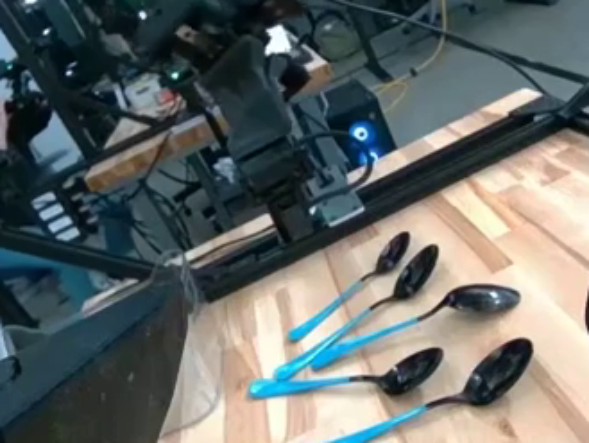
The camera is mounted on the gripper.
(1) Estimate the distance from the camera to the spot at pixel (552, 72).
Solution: about 130.0 inches
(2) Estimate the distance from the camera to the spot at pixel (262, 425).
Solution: about 20.5 inches
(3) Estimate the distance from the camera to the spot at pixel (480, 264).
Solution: about 22.6 inches
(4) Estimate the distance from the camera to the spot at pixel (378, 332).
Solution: about 21.4 inches
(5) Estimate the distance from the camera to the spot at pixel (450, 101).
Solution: about 141.7 inches
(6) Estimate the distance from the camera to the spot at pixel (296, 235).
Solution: about 29.3 inches
